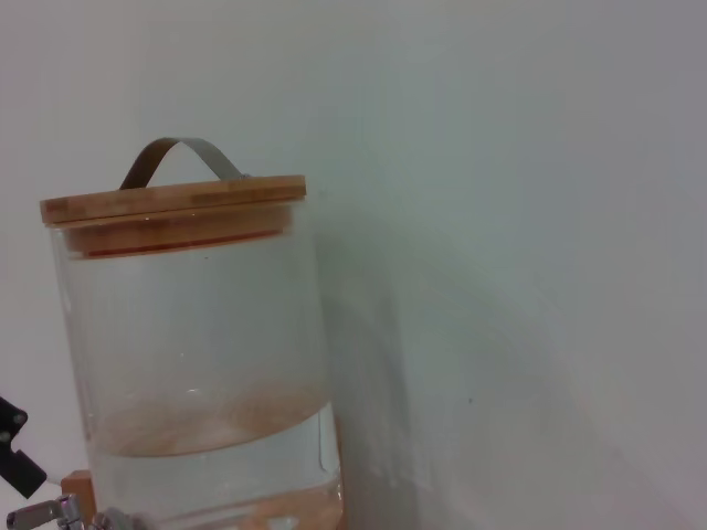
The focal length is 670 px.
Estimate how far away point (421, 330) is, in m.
0.464
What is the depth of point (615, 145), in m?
0.366
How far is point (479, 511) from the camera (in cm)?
46.2
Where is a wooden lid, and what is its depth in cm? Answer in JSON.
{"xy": [171, 203], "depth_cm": 33.9}
